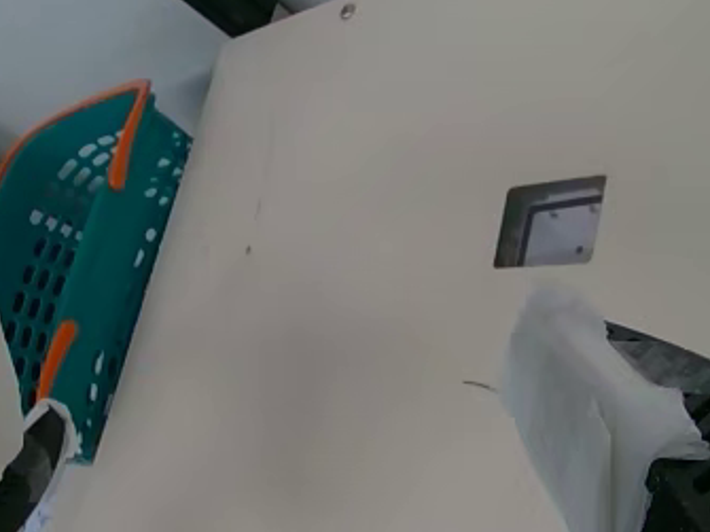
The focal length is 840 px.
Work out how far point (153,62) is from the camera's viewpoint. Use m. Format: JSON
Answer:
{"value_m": 0.927}
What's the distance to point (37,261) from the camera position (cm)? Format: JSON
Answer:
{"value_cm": 90.2}
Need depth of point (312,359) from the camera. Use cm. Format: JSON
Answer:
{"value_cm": 55.3}
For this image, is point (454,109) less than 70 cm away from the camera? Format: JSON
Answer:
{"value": true}
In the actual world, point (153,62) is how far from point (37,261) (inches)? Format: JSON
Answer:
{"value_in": 10.0}
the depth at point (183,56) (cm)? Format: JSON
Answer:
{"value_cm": 89.9}
